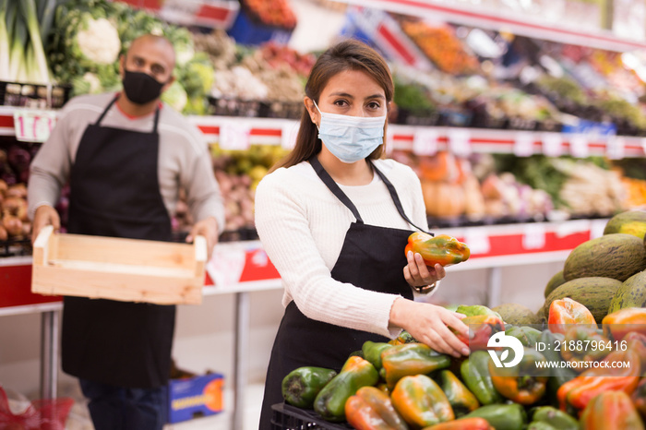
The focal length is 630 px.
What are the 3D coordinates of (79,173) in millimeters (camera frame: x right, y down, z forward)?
(-1047, -181, 2723)

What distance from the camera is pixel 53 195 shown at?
8.91 feet

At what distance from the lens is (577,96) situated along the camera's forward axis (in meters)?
5.81

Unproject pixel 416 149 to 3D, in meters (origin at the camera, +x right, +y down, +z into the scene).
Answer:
(0.62, -0.44, 4.22)

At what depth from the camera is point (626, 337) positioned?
3.95 ft

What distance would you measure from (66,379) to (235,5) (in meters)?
2.70

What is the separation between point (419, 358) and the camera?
1264 millimetres

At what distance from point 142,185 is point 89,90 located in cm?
68

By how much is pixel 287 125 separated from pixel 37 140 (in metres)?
1.31

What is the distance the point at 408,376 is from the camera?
124 centimetres

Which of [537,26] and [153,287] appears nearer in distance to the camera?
[153,287]

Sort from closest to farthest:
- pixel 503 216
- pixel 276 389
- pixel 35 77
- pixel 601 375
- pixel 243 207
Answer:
pixel 601 375, pixel 276 389, pixel 35 77, pixel 243 207, pixel 503 216

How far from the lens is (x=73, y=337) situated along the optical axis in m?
2.75

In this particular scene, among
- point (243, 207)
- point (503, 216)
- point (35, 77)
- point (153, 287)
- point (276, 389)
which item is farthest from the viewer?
point (503, 216)

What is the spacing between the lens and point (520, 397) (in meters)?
1.15

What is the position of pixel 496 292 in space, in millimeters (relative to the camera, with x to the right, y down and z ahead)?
(1375, 616, 5000)

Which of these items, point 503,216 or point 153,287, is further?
point 503,216

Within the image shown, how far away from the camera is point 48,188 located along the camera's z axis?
8.86ft

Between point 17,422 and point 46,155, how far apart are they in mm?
1627

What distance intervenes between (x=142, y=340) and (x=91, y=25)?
155cm

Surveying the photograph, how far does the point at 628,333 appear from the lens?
3.97 feet

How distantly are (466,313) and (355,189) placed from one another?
2.01ft

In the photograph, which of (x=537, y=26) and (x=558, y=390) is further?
(x=537, y=26)
